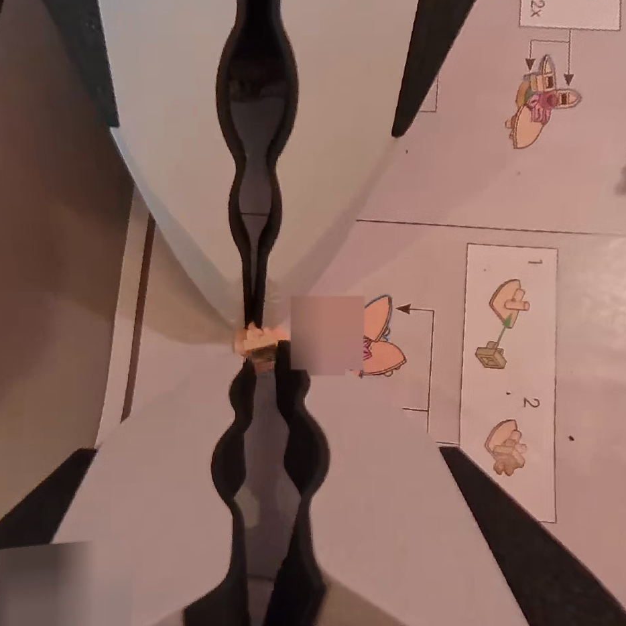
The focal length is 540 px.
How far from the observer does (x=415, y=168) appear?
0.17m

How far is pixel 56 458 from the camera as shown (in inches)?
5.49

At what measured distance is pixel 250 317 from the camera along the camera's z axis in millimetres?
146

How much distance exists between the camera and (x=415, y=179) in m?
0.17
